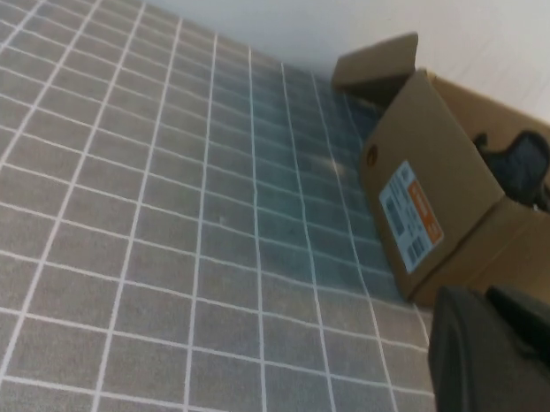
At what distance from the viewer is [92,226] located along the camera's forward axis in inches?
14.54

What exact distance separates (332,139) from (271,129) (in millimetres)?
84

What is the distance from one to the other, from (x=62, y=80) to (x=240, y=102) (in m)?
0.190

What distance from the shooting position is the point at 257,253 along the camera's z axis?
1.380 ft

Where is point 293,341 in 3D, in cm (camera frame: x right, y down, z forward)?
(1.2, 9.3, 36.7)

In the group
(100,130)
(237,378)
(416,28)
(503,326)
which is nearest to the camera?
(503,326)

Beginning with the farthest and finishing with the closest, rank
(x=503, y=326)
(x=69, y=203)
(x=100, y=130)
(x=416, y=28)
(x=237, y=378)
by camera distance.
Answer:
(x=416, y=28), (x=100, y=130), (x=69, y=203), (x=237, y=378), (x=503, y=326)

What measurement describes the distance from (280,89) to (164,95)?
7.10 inches

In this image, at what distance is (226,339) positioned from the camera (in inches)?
13.60

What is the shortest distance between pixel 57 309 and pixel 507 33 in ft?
2.180

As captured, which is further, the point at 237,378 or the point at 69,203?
the point at 69,203

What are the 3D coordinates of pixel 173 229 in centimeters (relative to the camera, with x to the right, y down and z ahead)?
(-7.6, 1.8, 40.1)

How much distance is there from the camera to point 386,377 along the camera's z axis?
1.242ft

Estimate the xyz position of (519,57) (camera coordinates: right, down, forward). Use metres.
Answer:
(0.334, -0.203, 0.745)

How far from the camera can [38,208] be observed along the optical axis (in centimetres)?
36.1

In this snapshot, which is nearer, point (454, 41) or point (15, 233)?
point (15, 233)

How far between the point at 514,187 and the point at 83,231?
1.366 ft

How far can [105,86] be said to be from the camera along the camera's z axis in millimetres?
509

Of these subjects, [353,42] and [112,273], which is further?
[353,42]

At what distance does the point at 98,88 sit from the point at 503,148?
42.2 centimetres

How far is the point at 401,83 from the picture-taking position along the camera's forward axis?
58.9cm

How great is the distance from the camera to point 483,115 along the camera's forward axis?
557 mm

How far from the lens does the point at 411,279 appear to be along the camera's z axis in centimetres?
45.0
